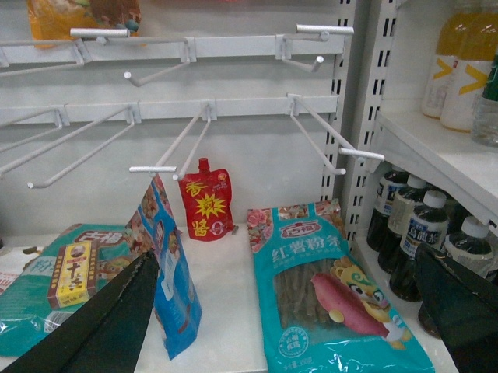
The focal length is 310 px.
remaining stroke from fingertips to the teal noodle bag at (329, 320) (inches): 7.8
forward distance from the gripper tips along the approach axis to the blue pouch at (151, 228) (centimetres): 21.6
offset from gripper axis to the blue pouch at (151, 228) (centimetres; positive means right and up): [-12.7, -14.7]
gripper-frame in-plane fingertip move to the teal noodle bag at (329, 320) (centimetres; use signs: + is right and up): [9.2, -28.9]
